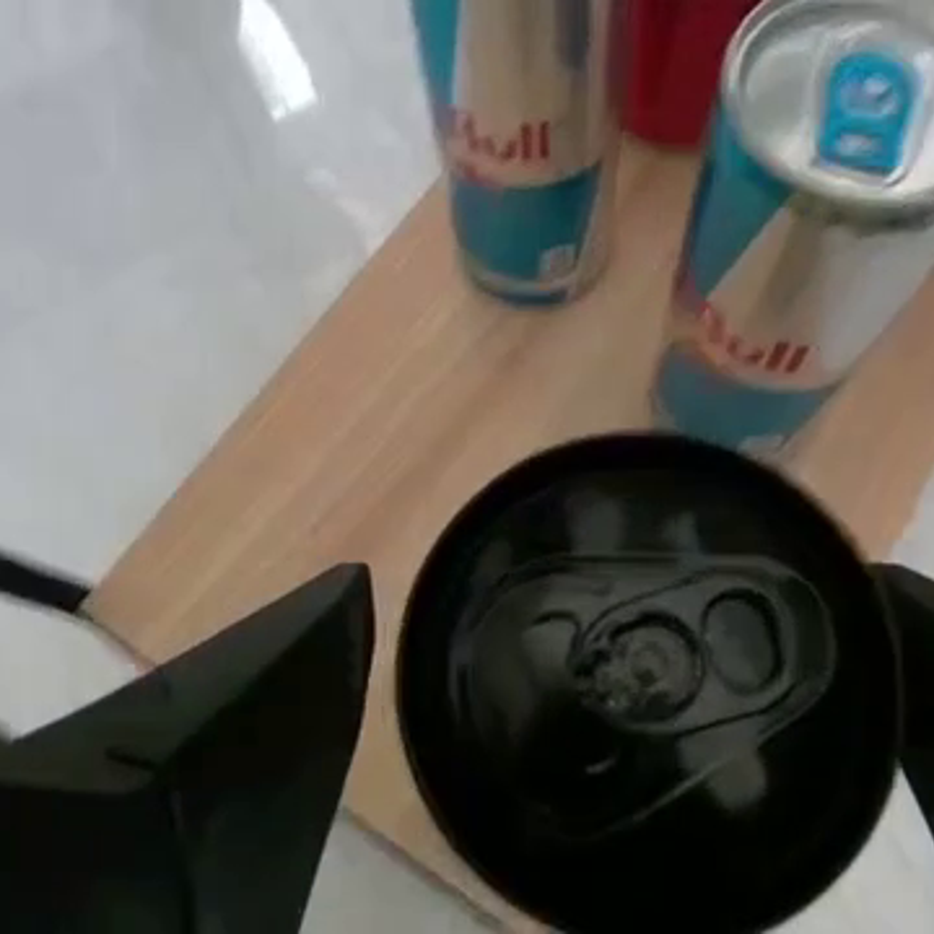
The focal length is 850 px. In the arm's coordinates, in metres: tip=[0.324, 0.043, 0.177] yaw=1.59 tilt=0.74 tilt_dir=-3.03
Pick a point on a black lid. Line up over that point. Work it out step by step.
Black lid: pixel (634, 647)
Where the gripper would land: (626, 610)
Gap right in the image ≈ 0.001 m
Gap up in the image ≈ -0.005 m
Image right, in the arm's axes = (cos(yaw), sin(yaw)) = (cos(1.59), sin(1.59)) = (-0.019, 1.000)
Image up, in the arm's axes = (-sin(yaw), cos(yaw)) = (-1.000, -0.019)
Move = gap right × image right + gap up × image up = 0.001 × (-0.019, 1.000) + (-0.005) × (-1.000, -0.019) = (0.005, 0.001) m
Target = tip + move = (0.324, 0.043) + (0.005, 0.001) = (0.329, 0.044) m
Distance to move = √(0.005² + 0.001²) = 0.005 m
Already lined up (within 0.02 m)? 0.005 < 0.02, so yes
